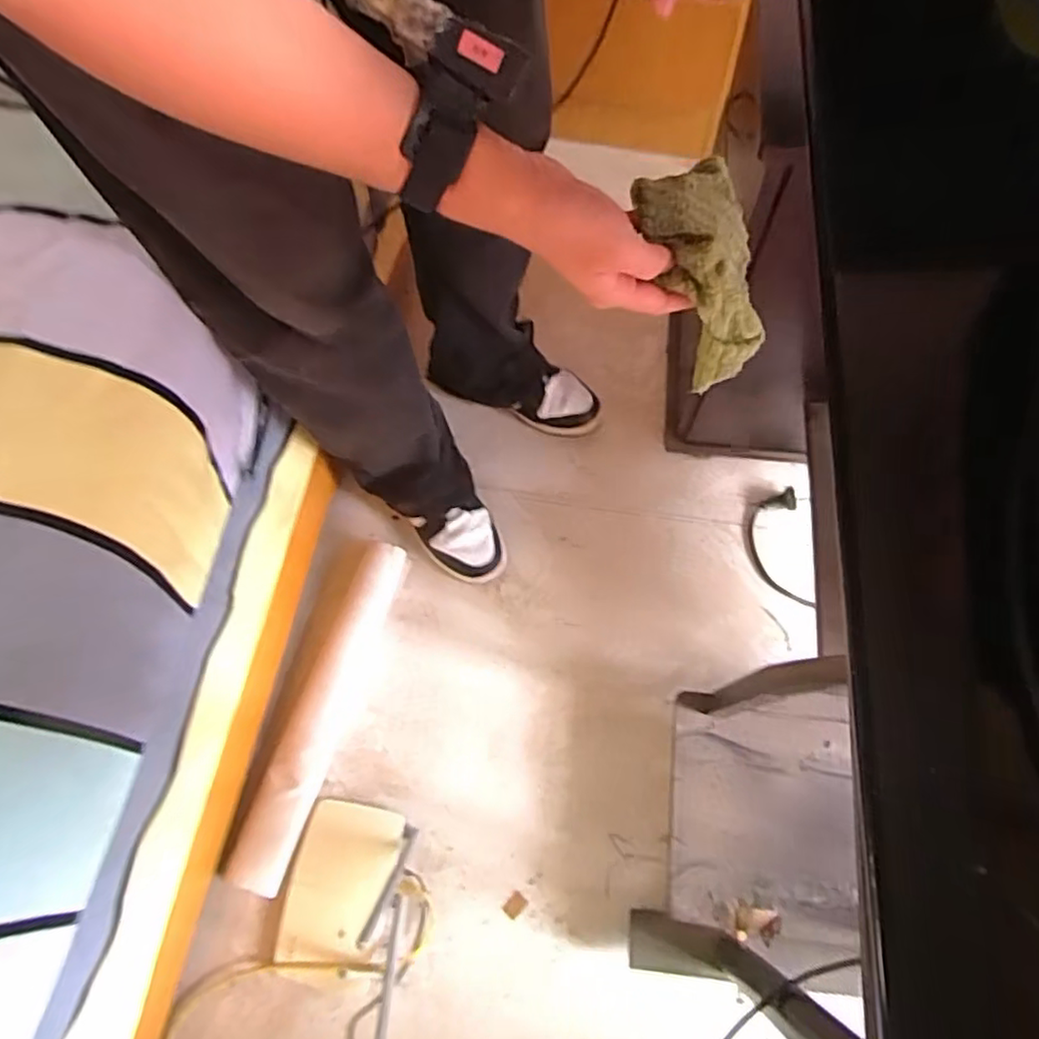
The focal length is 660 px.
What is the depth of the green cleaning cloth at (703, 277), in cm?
49.5
